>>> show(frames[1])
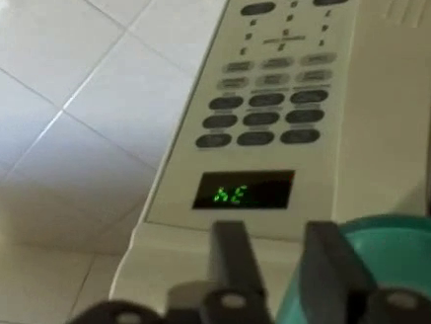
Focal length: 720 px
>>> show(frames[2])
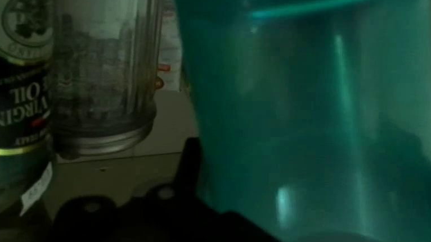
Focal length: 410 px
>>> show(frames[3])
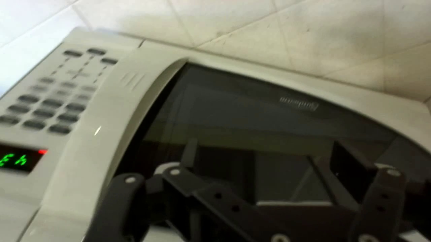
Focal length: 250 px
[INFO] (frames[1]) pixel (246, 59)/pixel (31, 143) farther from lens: Pixel (31, 143).
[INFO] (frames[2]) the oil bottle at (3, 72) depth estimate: 14.0 centimeters.
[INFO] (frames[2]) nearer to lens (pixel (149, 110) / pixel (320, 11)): Pixel (320, 11).
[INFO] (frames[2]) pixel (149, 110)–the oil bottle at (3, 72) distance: 10.0 centimeters.
